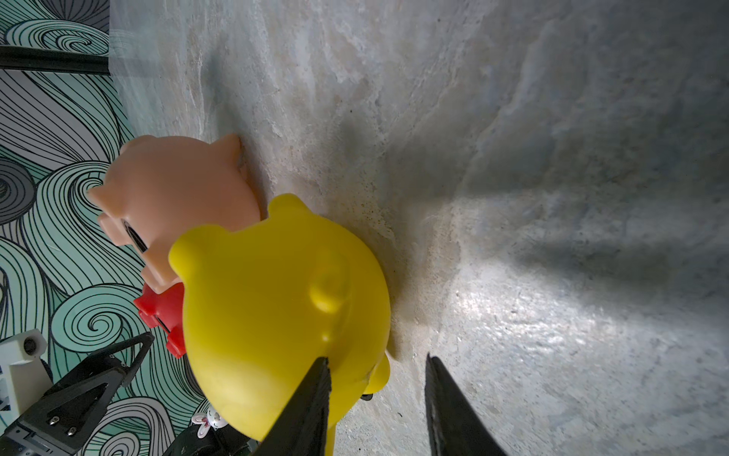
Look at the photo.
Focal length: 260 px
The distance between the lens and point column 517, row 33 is 9.0 cm.
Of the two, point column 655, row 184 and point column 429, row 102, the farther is point column 429, row 102.
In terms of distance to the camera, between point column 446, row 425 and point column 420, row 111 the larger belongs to point column 420, row 111.
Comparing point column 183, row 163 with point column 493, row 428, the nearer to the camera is point column 493, row 428.
